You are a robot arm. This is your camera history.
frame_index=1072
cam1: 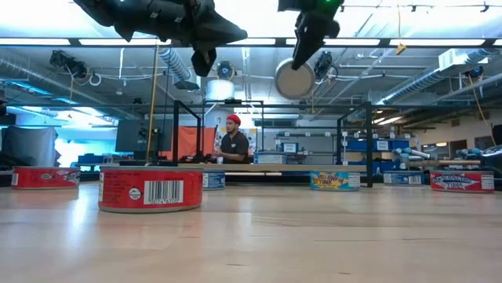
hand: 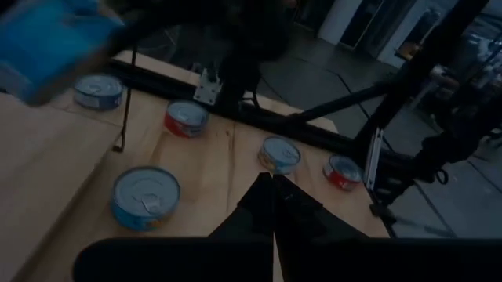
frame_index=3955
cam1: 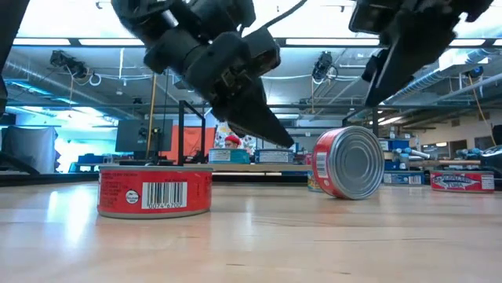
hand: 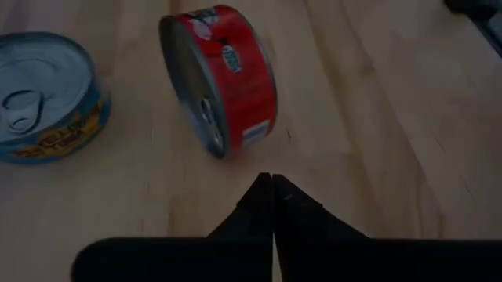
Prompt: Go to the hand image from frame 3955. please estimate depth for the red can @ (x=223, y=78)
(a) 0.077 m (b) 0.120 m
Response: (b) 0.120 m

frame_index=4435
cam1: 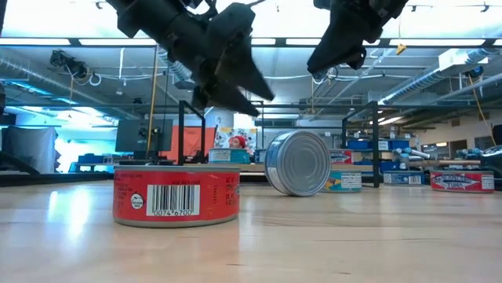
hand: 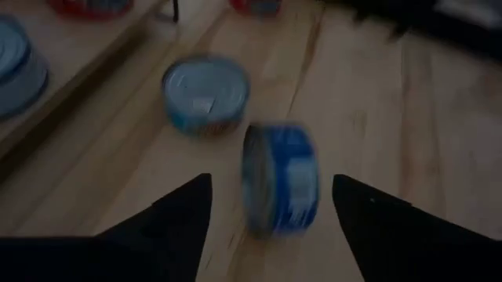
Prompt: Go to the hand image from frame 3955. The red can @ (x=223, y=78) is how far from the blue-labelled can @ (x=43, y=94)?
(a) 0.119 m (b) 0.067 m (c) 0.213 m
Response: (a) 0.119 m

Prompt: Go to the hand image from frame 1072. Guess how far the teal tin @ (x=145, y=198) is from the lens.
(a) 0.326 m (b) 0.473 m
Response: (a) 0.326 m

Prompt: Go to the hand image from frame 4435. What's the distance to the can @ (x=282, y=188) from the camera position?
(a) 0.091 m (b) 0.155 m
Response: (b) 0.155 m

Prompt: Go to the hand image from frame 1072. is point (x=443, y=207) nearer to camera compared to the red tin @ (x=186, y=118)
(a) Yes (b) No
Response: (b) No

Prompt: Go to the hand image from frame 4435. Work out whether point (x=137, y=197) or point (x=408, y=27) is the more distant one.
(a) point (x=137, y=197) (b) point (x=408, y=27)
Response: (b) point (x=408, y=27)

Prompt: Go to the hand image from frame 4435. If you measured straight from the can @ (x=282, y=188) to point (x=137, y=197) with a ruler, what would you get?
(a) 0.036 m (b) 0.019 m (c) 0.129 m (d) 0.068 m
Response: (c) 0.129 m

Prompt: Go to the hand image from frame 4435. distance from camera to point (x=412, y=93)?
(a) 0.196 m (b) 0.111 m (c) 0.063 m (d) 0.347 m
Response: (d) 0.347 m

